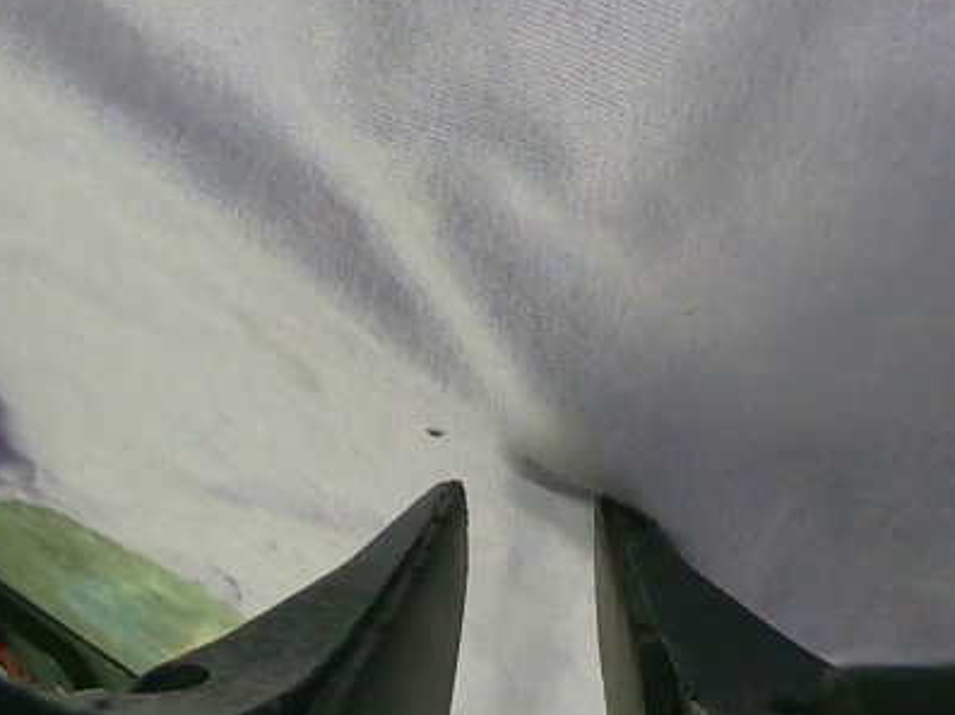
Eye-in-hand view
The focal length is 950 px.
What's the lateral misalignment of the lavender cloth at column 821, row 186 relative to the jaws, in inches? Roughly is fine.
1 inch to the right, approximately.
